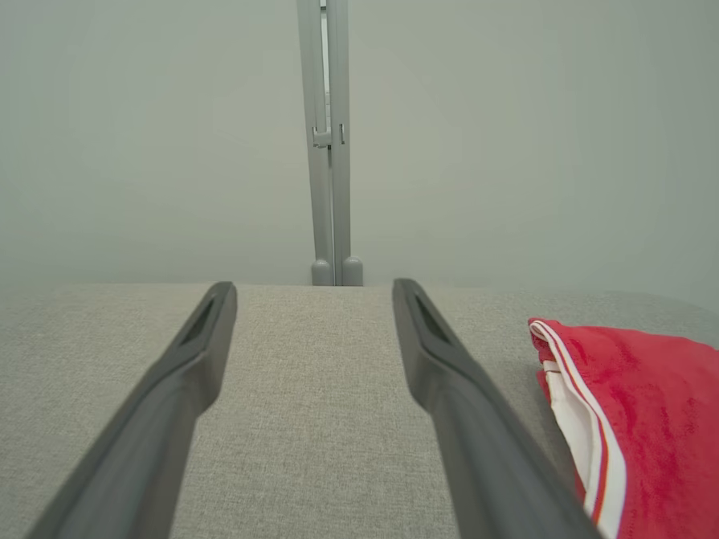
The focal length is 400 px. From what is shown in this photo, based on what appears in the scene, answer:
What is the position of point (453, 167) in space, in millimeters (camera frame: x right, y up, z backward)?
(143, 158, -637)

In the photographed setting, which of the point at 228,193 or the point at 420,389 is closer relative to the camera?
the point at 420,389

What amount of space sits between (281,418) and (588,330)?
23.0cm

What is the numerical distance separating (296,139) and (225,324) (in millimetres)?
542

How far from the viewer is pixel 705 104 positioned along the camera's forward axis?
594mm

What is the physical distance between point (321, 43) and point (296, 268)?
35.7cm

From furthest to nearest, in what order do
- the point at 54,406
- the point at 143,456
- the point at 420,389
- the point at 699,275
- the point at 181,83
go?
the point at 699,275 > the point at 181,83 > the point at 54,406 > the point at 420,389 > the point at 143,456

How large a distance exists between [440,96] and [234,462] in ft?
1.772

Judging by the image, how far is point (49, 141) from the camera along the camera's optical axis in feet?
1.899

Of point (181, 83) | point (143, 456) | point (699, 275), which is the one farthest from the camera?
point (699, 275)

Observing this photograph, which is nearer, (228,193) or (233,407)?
(233,407)

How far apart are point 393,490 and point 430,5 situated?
0.562 meters

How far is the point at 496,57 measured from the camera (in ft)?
1.848

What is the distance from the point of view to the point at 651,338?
11.90 inches

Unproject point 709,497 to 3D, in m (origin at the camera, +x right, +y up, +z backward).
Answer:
(0.169, -0.110, -0.209)

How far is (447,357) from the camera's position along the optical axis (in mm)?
85

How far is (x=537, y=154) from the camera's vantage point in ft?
2.066

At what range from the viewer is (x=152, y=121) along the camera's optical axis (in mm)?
568

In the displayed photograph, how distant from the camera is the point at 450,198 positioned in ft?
2.171

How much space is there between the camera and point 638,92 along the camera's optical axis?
1.929 feet

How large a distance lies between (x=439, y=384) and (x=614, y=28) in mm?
657

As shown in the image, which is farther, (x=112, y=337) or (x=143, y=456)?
(x=112, y=337)

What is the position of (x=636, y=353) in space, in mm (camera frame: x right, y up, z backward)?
(182, -55, -287)
